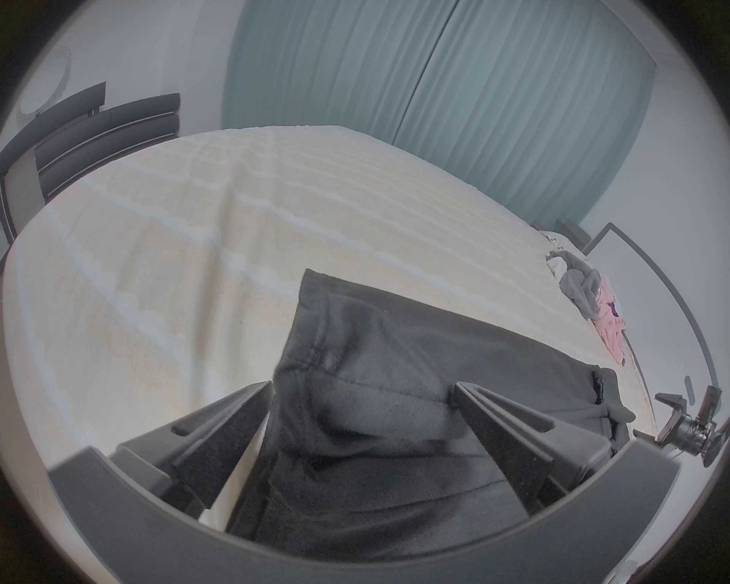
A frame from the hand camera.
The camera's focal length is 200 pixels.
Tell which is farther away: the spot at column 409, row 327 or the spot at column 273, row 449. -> the spot at column 409, row 327
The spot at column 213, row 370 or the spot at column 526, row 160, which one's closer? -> the spot at column 213, row 370
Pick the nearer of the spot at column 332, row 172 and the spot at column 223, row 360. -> the spot at column 223, row 360
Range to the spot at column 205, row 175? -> 7.1 inches
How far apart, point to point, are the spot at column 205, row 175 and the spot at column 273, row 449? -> 11.4 inches
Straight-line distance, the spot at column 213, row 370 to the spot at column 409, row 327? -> 4.6 inches
